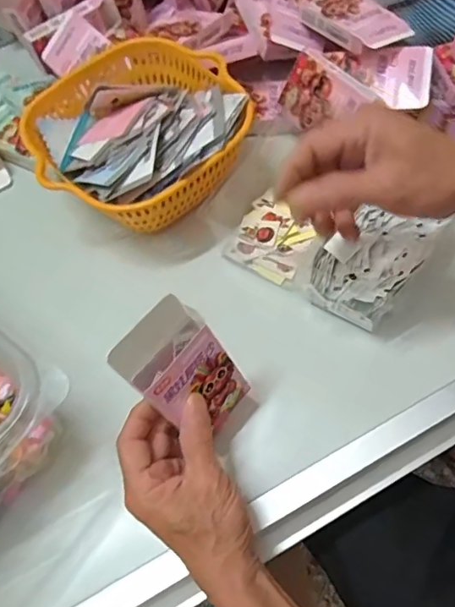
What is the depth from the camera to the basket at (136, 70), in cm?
50.9
